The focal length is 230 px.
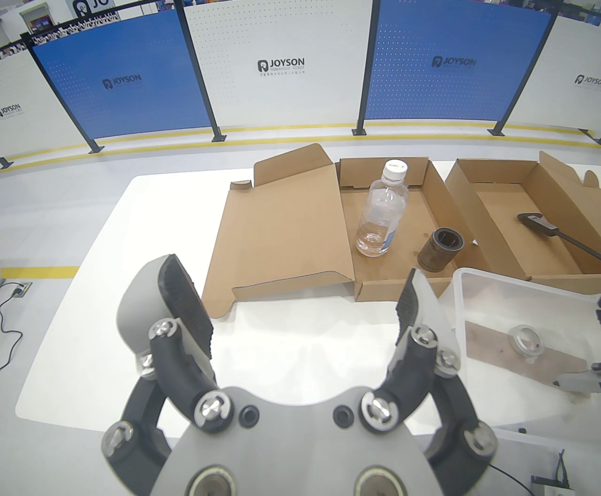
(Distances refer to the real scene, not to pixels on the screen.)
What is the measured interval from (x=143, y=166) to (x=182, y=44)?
1.09 metres

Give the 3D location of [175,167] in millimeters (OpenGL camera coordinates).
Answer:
(-1110, 841, -2045)

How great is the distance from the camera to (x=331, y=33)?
5.534 ft

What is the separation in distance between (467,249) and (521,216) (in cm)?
21.5

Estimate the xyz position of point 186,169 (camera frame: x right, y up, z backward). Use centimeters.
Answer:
(-99.3, 81.0, -201.8)

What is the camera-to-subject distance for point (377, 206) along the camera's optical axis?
0.34 m

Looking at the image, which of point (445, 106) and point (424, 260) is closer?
point (424, 260)

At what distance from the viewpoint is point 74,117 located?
2181 millimetres

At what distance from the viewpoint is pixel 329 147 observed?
2.11 meters

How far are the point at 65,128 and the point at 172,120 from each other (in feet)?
4.29

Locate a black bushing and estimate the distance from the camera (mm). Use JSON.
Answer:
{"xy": [442, 249], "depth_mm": 362}

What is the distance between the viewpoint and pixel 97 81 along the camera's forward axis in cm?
191.4

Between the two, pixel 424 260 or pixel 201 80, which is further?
pixel 201 80

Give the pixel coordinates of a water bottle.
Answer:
[380, 215]

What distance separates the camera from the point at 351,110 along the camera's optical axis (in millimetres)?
2169

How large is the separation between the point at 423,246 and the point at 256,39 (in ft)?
7.41

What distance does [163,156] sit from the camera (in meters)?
2.19

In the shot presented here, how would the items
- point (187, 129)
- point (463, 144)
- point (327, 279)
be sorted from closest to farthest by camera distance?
point (327, 279)
point (463, 144)
point (187, 129)

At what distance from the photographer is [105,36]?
163.2 centimetres
